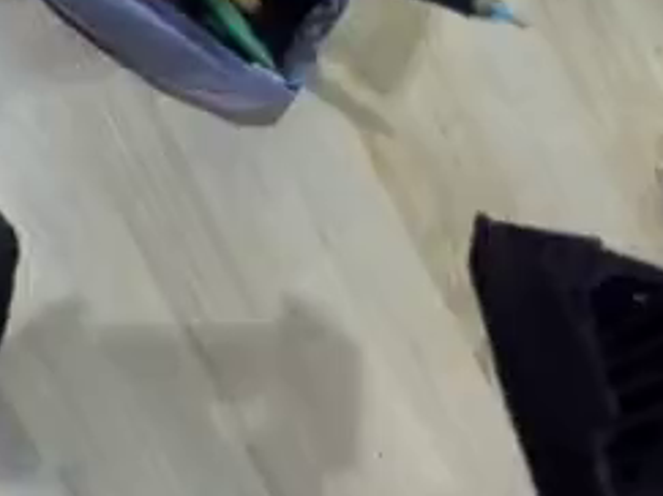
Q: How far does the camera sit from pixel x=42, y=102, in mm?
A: 508
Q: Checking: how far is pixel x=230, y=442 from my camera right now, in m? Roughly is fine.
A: 0.54
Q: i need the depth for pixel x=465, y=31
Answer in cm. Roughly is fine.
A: 58
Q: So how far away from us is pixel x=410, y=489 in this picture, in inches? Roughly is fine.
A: 22
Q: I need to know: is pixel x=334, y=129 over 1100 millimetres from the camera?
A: No.
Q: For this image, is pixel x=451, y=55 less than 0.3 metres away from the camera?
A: No.
